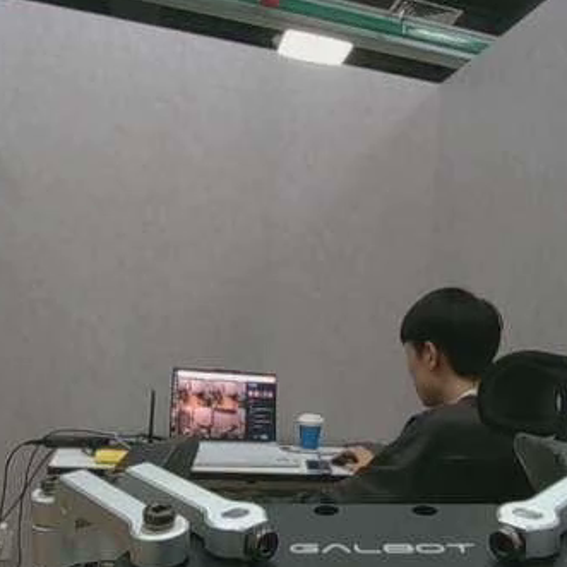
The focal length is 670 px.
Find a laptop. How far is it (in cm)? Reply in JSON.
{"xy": [218, 406], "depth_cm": 218.2}
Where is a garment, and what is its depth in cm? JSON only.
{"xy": [446, 458], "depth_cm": 126.9}
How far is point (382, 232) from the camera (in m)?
2.607
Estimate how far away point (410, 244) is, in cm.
263.9
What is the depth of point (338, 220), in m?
2.557
